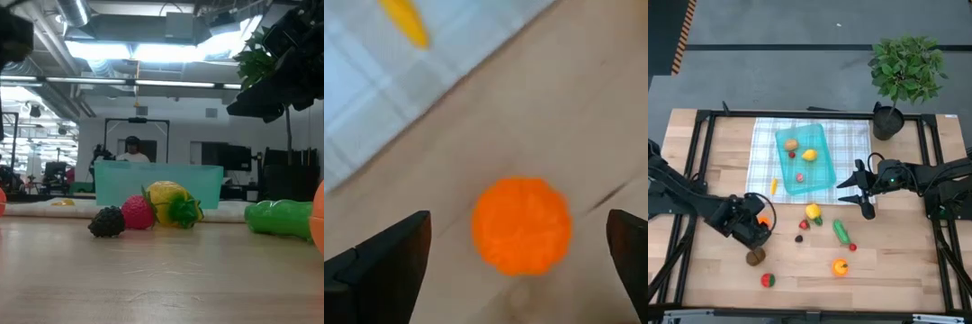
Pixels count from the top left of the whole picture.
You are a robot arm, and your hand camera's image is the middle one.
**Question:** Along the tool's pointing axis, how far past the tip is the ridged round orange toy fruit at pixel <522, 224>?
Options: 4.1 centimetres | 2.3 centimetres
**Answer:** 2.3 centimetres

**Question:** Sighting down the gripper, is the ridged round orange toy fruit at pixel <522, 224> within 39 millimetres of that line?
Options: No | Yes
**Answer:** Yes

